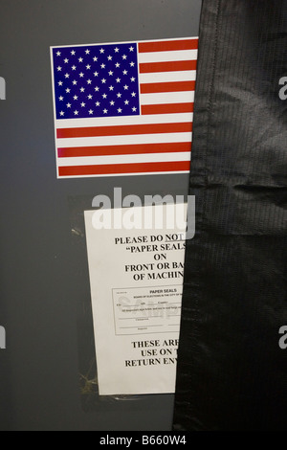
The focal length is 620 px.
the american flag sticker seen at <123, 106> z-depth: 36.7 inches
